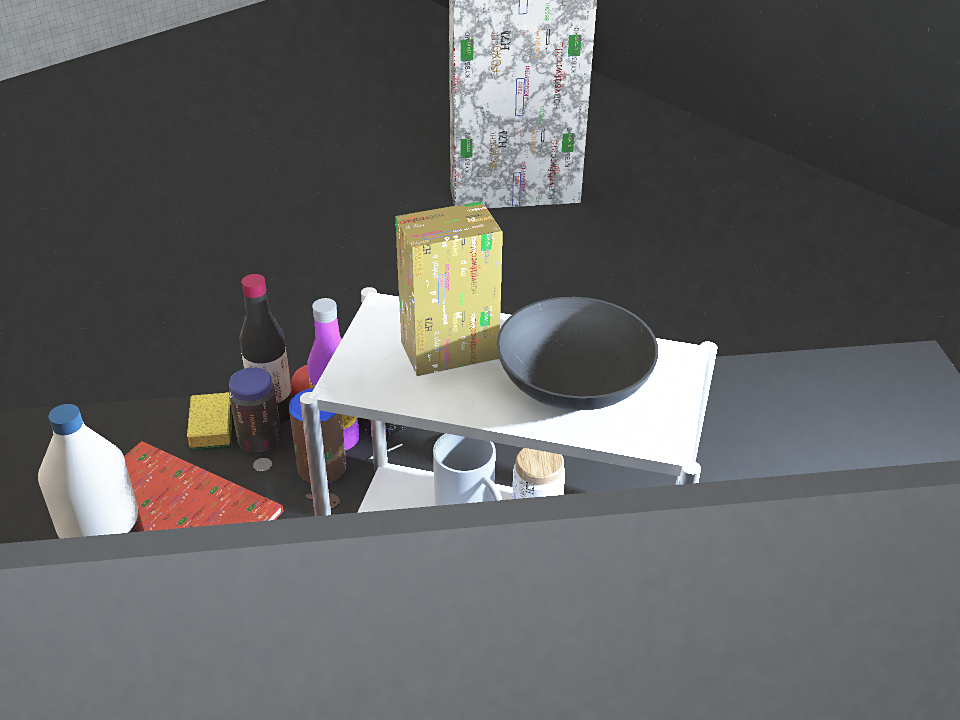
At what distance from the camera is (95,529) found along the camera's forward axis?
114.4 centimetres

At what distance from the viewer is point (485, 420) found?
1111 millimetres

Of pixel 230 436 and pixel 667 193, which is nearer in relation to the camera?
pixel 230 436

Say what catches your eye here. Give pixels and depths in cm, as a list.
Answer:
- bottle (265, 341): 144.7 cm
- bowl (577, 352): 118.9 cm

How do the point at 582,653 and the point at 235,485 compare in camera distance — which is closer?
the point at 582,653

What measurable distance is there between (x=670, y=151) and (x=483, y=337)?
2652 mm

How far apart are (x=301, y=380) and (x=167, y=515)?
26.8cm

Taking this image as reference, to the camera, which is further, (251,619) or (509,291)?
(509,291)

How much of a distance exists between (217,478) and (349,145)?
7.823 ft

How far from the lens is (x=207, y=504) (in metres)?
1.403

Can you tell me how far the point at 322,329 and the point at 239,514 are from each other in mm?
261

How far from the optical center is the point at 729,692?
2.644 ft

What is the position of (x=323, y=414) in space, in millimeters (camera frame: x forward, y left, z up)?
(1376, 199, -69)

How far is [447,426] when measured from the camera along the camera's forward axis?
1.110m

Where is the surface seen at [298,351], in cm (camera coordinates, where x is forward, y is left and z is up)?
(280.3, 47.1, 2.2)

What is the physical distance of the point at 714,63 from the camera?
3688 mm

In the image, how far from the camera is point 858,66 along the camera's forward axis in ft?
10.818

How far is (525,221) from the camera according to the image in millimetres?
3296
